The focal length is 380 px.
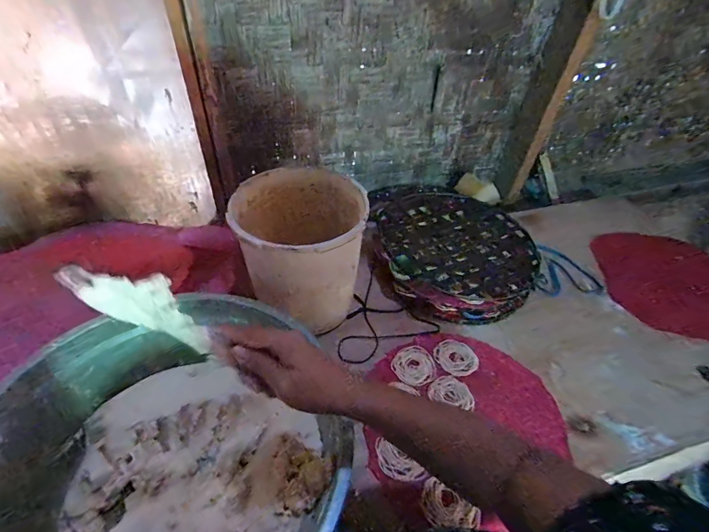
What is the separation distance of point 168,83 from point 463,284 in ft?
2.37

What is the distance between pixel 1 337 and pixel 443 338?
90.8 cm

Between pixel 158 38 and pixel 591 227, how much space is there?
3.685 feet

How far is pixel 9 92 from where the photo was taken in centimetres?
70.3

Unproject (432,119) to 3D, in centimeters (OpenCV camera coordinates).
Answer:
(21.8, -41.1, 105.8)

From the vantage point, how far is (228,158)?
2.925 feet

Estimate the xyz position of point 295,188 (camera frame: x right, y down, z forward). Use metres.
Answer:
(-0.116, -0.151, 0.741)

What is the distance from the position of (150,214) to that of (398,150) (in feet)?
2.25

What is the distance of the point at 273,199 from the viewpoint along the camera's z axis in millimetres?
722

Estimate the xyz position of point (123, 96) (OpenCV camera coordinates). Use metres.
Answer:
(-0.466, -0.343, 0.764)

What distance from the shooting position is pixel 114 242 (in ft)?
2.66

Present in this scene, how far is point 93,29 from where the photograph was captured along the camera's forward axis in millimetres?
682

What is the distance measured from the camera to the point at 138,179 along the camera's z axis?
35.12 inches

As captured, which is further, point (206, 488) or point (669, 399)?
point (669, 399)

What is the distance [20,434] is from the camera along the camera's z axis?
458 millimetres

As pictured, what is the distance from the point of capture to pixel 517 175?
3.925ft

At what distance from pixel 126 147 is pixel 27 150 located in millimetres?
178

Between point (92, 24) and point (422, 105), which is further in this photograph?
point (422, 105)

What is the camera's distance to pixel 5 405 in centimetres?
44.4

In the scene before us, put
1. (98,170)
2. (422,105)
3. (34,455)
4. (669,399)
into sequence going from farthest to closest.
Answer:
(422,105)
(98,170)
(669,399)
(34,455)

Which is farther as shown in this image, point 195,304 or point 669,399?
point 669,399

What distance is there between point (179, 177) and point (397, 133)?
1.897 feet

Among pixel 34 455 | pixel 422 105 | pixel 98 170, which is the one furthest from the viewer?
pixel 422 105
